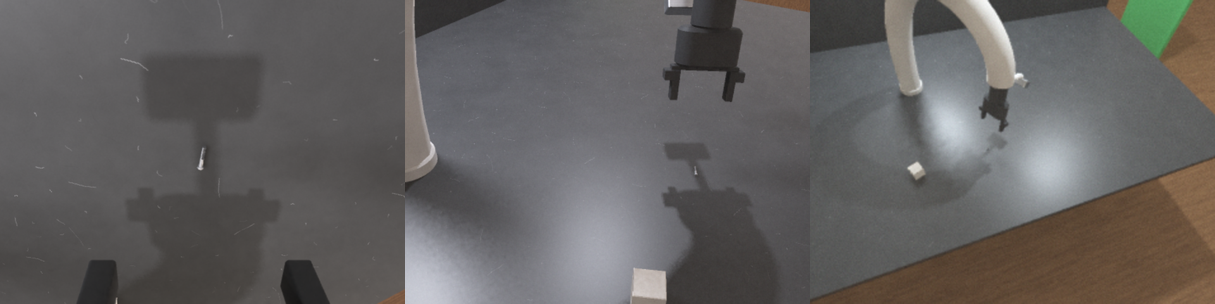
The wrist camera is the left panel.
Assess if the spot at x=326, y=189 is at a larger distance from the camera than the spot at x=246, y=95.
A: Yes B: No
A
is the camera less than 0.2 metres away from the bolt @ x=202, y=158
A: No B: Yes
A
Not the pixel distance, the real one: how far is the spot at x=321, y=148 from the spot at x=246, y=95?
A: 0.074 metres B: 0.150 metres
A
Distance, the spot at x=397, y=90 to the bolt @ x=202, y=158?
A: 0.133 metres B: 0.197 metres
A
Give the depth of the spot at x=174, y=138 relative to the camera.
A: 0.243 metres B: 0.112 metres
A
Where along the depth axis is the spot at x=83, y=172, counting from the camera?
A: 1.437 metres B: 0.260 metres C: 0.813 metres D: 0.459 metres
B
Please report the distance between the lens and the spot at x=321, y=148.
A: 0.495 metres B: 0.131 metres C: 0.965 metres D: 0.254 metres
D
